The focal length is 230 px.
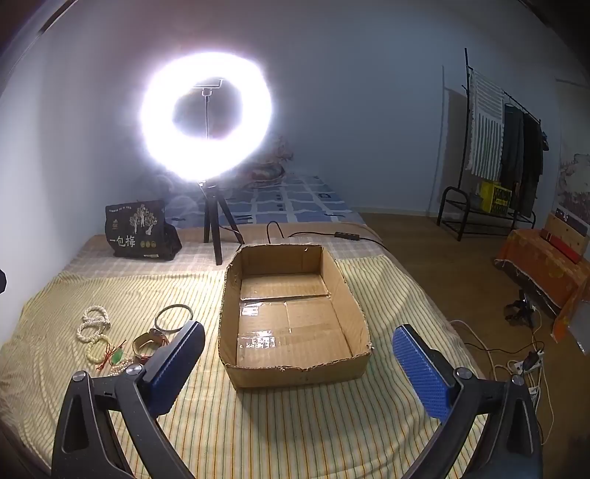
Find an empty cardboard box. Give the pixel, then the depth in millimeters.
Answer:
(295, 317), 350 millimeters

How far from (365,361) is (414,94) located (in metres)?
2.136

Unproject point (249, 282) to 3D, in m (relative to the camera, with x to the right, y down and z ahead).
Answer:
(-0.089, 0.049, 0.420)

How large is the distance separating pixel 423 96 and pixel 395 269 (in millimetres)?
1934

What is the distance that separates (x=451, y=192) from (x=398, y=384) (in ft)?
6.901

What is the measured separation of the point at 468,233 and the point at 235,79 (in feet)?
6.953

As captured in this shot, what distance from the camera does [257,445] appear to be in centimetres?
17.5

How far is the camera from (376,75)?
1325 mm

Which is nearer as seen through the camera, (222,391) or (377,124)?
(222,391)

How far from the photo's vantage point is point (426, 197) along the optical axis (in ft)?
6.188

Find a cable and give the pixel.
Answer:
(324, 234)

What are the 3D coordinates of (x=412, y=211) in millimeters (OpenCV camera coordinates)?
(1113, -432, 1951)

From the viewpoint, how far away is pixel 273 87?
1.365 meters

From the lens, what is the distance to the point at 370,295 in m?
0.398

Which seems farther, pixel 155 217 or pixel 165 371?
pixel 155 217

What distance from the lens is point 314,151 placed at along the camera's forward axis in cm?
164.7

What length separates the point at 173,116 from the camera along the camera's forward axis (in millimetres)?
370

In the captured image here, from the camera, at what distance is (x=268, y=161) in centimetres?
115.8

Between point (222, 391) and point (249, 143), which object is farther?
point (249, 143)
